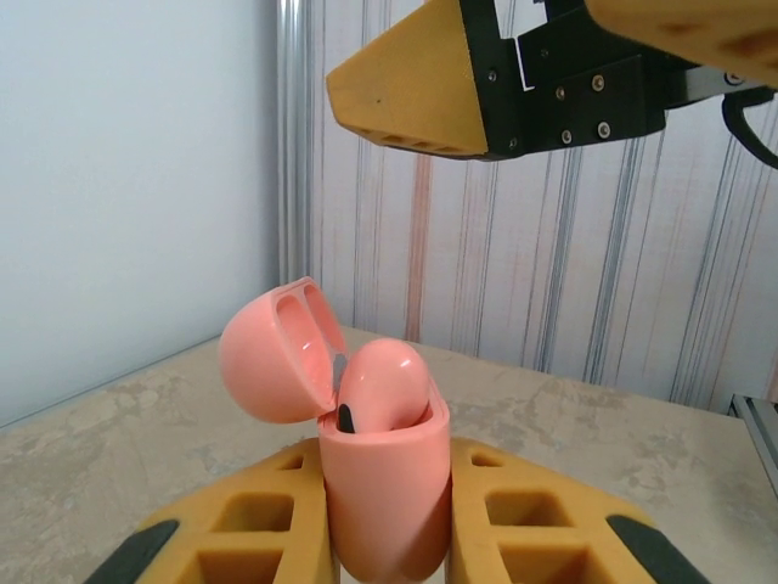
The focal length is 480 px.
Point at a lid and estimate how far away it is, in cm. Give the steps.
Position in the image: (282, 346)
Opposite edges: (260, 297), (305, 418)
Apparent span = √((305 − 260)² + (418 − 297)²) = 129 px
Physical span ≈ 2.1 cm
Distance = focal length × physical span ÷ apparent span = 480 × 2.1 ÷ 129 = 7.8 cm
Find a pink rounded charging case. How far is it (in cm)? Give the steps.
Position in the image: (387, 479)
Opposite edges: (270, 292), (443, 557)
Apparent span = √((443 − 270)² + (557 − 292)²) = 316 px
Physical span ≈ 4.7 cm
Distance = focal length × physical span ÷ apparent span = 480 × 4.7 ÷ 316 = 7.1 cm
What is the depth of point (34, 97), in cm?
54.0
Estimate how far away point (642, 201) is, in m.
0.635
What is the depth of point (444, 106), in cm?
16.5
